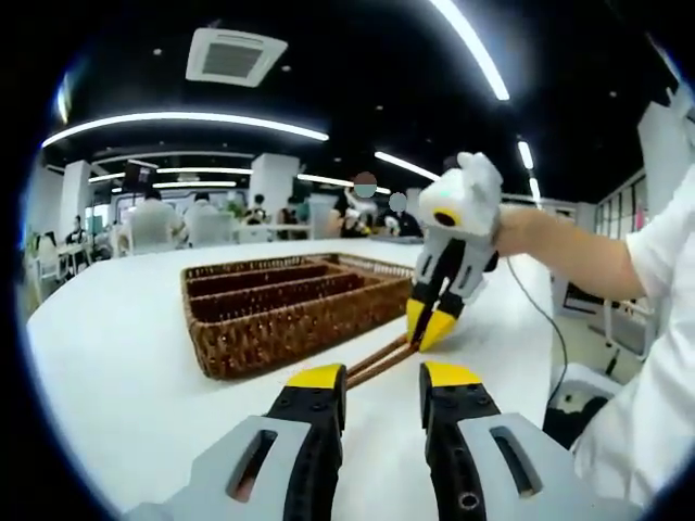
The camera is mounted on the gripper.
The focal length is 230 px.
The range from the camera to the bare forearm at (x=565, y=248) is 9 inches.
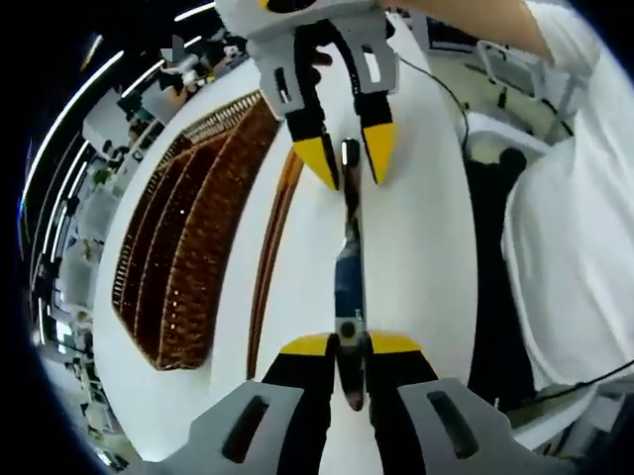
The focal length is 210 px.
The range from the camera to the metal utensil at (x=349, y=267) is 5 inches.
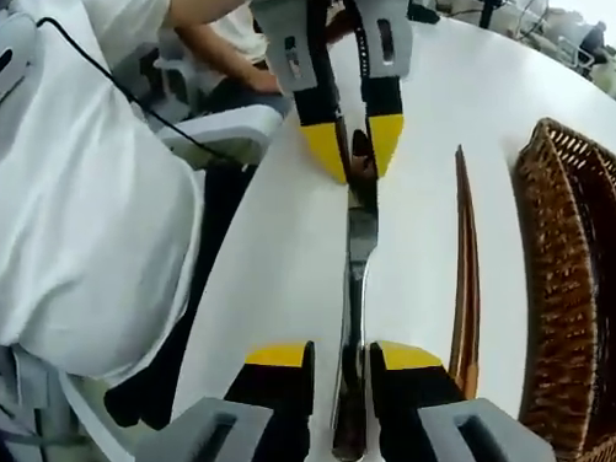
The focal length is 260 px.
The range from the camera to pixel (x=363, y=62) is 5 inches.
